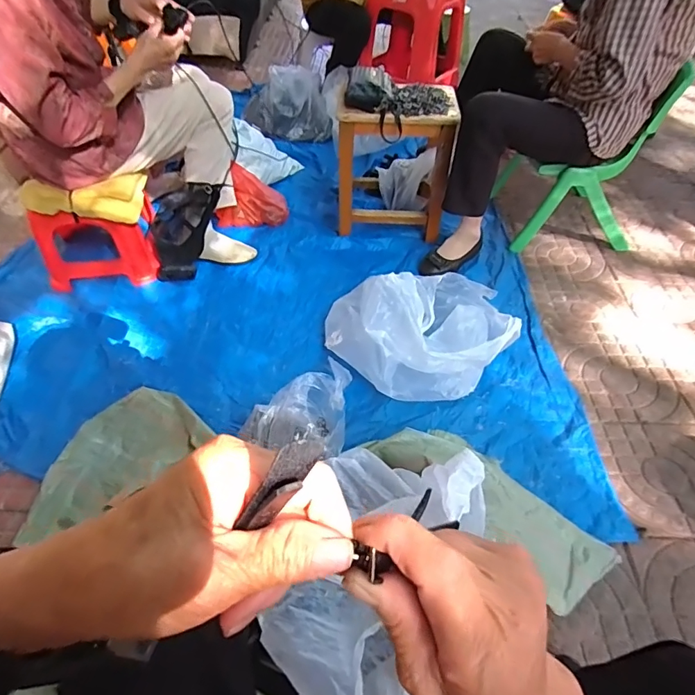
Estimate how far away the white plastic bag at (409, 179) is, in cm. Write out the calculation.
Edge pixels: (421, 152), (421, 210)
Physical size ≈ 18.7 cm
Size in the image = 210 − 152 = 58 px
Focal length ≈ 450 px
Depth = focal length × physical size / size in the image = 450 × 18.7 / 58 = 145.1 cm
